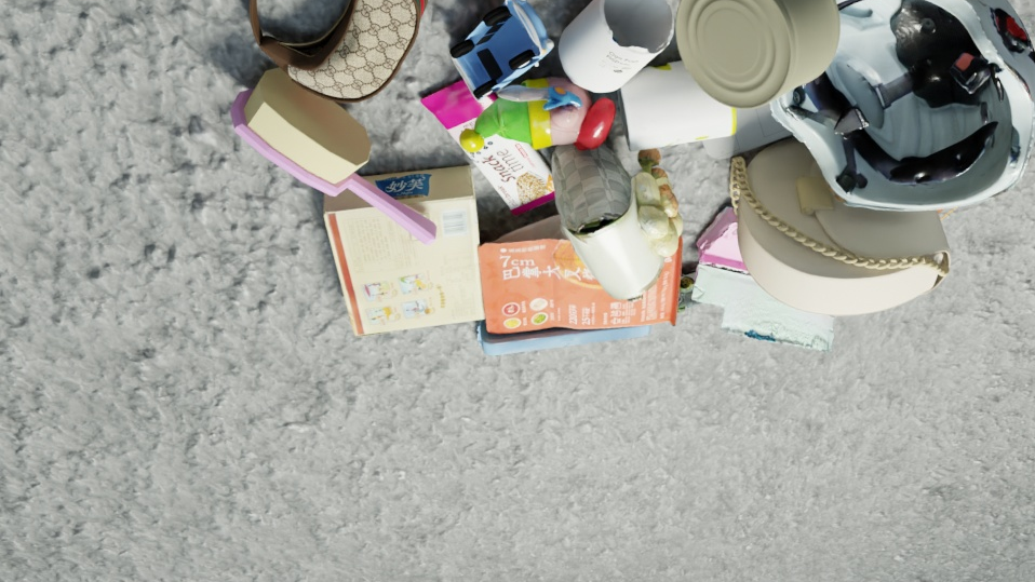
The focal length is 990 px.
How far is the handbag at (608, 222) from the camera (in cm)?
100.5
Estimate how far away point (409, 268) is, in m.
1.059
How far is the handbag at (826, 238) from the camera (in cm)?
105.4
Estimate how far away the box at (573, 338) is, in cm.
122.9
